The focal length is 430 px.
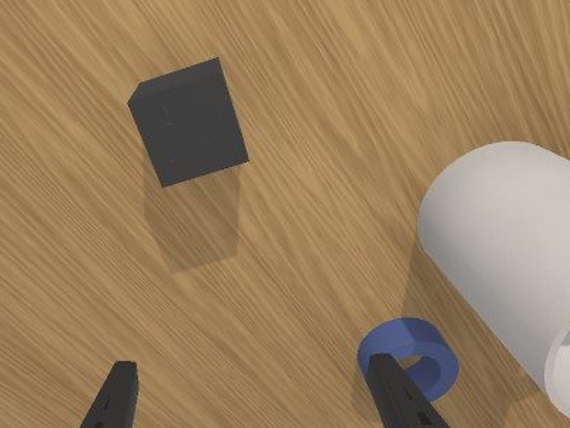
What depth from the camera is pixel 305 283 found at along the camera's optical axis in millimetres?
250

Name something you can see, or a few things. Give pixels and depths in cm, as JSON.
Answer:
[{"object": "mug", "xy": [555, 264], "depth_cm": 16.4}, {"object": "cube", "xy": [188, 123], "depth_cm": 15.8}]

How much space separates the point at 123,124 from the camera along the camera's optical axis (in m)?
0.189

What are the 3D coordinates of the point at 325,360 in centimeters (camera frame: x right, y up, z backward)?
(2.3, -8.8, -28.0)

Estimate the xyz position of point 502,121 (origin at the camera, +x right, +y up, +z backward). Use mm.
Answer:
(102, 45, -223)

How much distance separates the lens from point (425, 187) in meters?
0.233

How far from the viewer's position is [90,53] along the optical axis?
0.565 ft

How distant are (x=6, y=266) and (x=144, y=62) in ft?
0.432

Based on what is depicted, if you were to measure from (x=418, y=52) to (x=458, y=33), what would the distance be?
18mm

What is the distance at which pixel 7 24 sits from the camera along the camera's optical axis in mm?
161

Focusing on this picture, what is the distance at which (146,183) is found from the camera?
0.205 m

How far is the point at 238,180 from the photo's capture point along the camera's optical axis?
213 millimetres

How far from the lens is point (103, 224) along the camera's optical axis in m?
0.212
